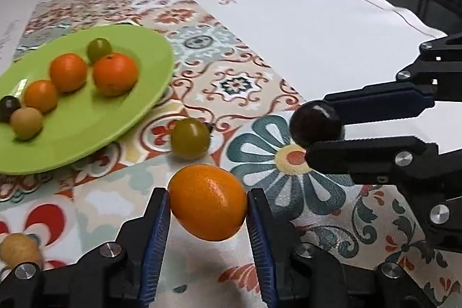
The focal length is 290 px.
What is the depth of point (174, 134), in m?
0.185
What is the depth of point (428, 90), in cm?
10.6
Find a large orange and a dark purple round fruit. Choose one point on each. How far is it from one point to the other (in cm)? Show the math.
Large orange: at (206, 198), depth ≈ 11.1 cm
Dark purple round fruit: at (314, 122), depth ≈ 12.9 cm
Difference in the image plane ≈ 5.8 cm
Depth difference = 12.9 - 11.1 = 1.8 cm
Straight-line distance = √(difference in the image plane² + depth difference²) = √(5.8² + 1.8²) = 6.1 cm
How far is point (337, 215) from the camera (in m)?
0.153
